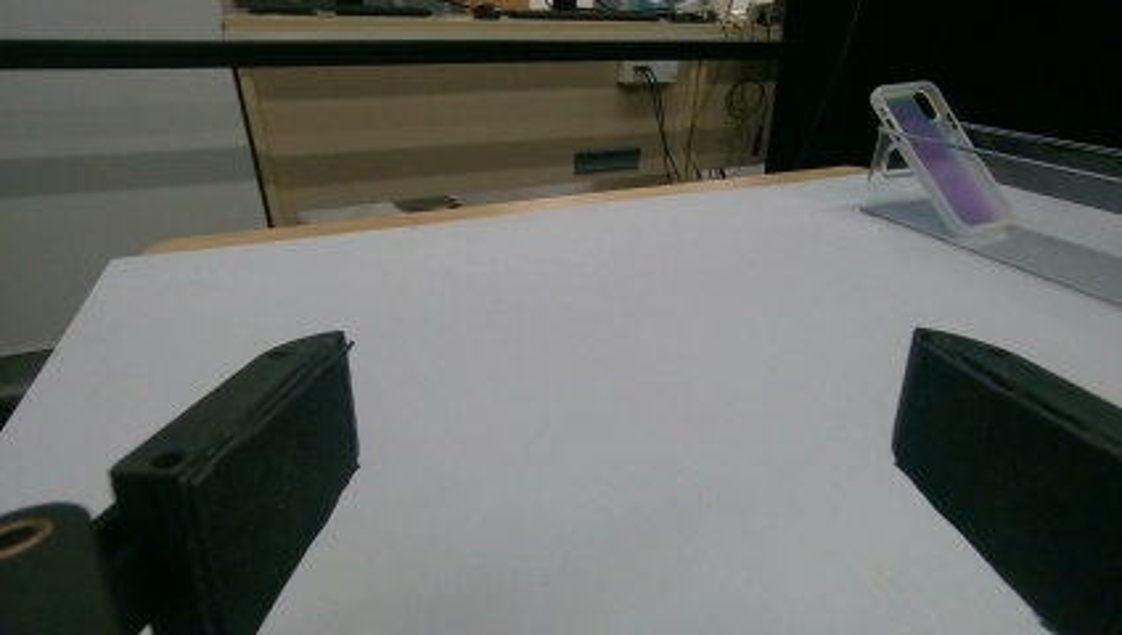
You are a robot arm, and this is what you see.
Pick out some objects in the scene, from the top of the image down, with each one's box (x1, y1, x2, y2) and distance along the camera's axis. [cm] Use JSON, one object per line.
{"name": "purple phone case", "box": [871, 82, 1011, 233], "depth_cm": 44.4}
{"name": "clear acrylic tray", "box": [863, 122, 1122, 307], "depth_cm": 37.9}

